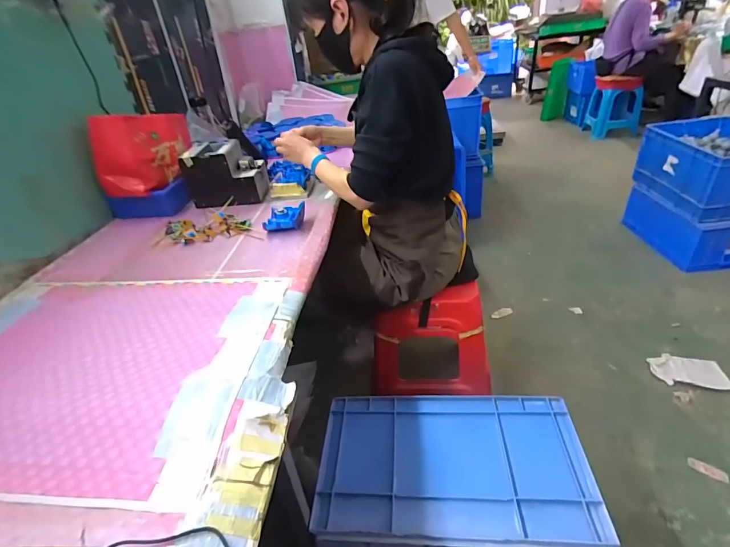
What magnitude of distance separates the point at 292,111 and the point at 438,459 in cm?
176.3

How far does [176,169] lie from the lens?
41.74 inches

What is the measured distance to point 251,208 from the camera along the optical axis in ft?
3.292

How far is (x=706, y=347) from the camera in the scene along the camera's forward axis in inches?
55.90

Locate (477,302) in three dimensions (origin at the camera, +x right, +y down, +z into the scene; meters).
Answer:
(0.307, 0.080, 1.063)

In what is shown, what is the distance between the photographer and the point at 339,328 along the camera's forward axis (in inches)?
50.27

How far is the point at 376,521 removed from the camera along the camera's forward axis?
2.281ft

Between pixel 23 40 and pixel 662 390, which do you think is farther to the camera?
pixel 662 390

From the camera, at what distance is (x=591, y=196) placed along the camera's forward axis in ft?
8.016

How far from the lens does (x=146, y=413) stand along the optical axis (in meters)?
0.479

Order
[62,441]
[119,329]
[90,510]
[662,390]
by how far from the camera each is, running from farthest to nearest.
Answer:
[662,390] > [119,329] > [62,441] > [90,510]

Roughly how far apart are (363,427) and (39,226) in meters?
0.851

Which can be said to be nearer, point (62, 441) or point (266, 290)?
point (62, 441)

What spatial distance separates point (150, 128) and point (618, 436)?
158.3 centimetres

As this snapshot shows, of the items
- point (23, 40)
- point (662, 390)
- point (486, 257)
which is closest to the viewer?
point (23, 40)

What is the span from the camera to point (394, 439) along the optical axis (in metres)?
0.818

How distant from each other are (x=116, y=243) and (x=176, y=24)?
992mm

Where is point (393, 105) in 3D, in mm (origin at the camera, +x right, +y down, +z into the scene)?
(55, -333, 773)

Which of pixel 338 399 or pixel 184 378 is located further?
pixel 338 399

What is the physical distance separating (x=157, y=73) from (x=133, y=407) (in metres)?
1.256

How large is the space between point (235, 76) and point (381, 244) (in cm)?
138.9

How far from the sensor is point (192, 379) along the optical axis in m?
0.530

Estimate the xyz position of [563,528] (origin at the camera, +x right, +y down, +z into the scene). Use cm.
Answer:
(33.5, 43.2, 65.9)
